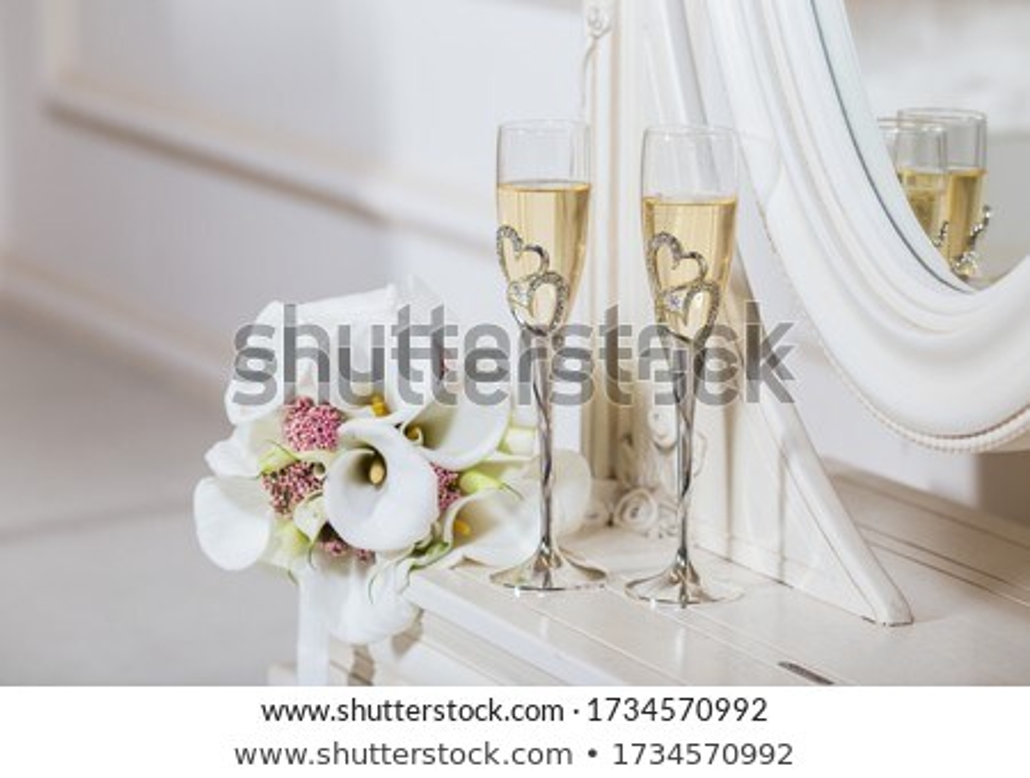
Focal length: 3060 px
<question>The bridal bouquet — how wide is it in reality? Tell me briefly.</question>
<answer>The breadth of the bridal bouquet is about 0.21 m.</answer>
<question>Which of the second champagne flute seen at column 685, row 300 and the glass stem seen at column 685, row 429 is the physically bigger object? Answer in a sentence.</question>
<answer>Looking at the second champagne flute seen at column 685, row 300 and the glass stem seen at column 685, row 429, the one that is larger in reality is the second champagne flute.</answer>
